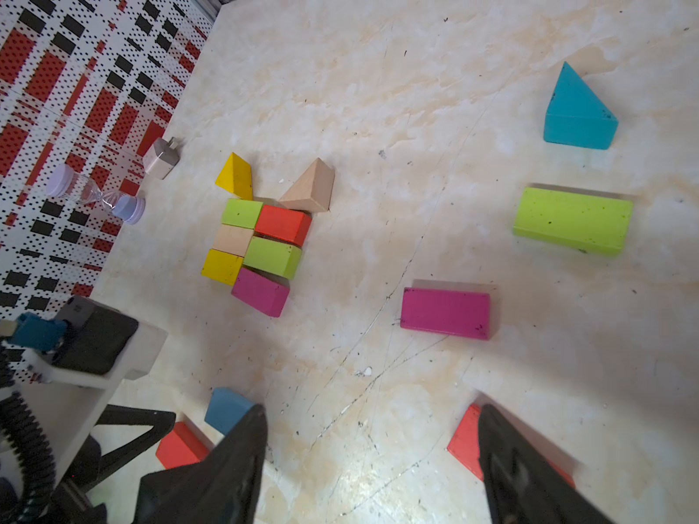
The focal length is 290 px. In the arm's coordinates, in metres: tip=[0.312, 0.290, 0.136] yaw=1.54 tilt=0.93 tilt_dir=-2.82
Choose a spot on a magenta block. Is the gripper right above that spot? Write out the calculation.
Magenta block: at (436, 310)
Spot straight below the gripper: (445, 406)
Offset right in the picture ~ 0.001 m
Offset up in the picture ~ 0.058 m
Picture right, in the arm's axes = (cos(yaw), sin(yaw)) = (cos(1.54), sin(1.54)) = (0.031, 1.000)
Picture up, in the arm's axes = (-sin(yaw), cos(yaw)) = (-1.000, 0.031)
Move = offset right * picture right + offset up * picture up = 0.001 * (0.031, 1.000) + 0.058 * (-1.000, 0.031) = (-0.058, 0.003) m
Target = tip + move = (0.312, 0.290) + (-0.058, 0.003) = (0.254, 0.293) m
Length of the move = sqrt((-0.058)**2 + 0.003**2) = 0.058 m
Lined up (within 0.02 m)? 0.058 >= 0.02, so no
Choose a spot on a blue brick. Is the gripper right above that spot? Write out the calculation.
Blue brick: at (581, 124)
Spot straight below the gripper: (445, 406)
Offset right in the picture ~ 0.107 m
Offset up in the picture ~ 0.159 m
Picture right, in the arm's axes = (cos(yaw), sin(yaw)) = (cos(1.54), sin(1.54)) = (0.031, 1.000)
Picture up, in the arm's axes = (-sin(yaw), cos(yaw)) = (-1.000, 0.031)
Move = offset right * picture right + offset up * picture up = 0.107 * (0.031, 1.000) + 0.159 * (-1.000, 0.031) = (-0.156, 0.112) m
Target = tip + move = (0.312, 0.290) + (-0.156, 0.112) = (0.156, 0.402) m
Length of the move = sqrt((-0.156)**2 + 0.112**2) = 0.192 m
Lined up (within 0.02 m)? 0.192 >= 0.02, so no
